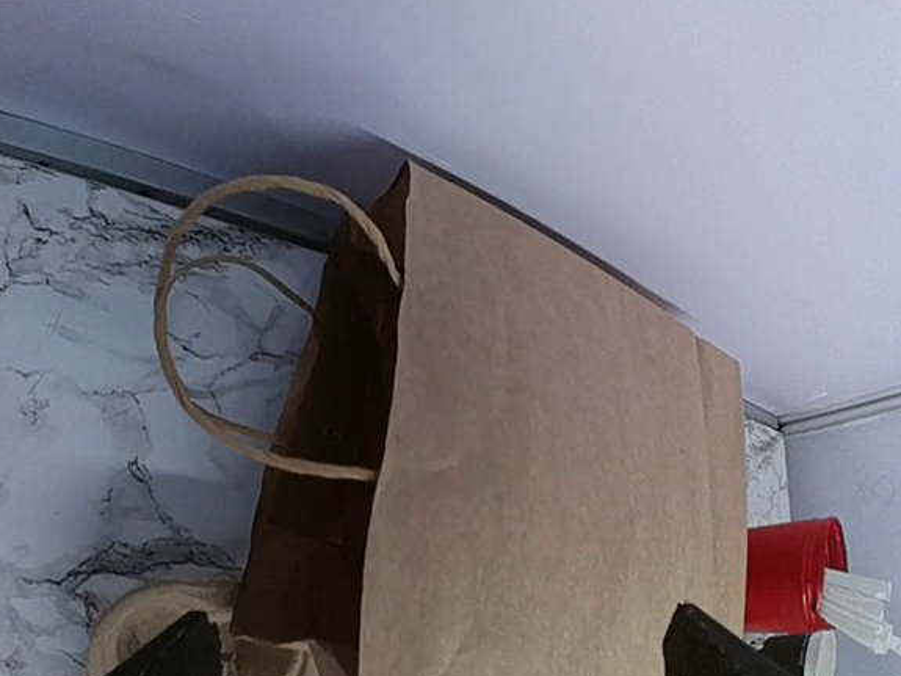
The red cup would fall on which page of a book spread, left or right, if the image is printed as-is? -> right
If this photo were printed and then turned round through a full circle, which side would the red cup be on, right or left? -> right
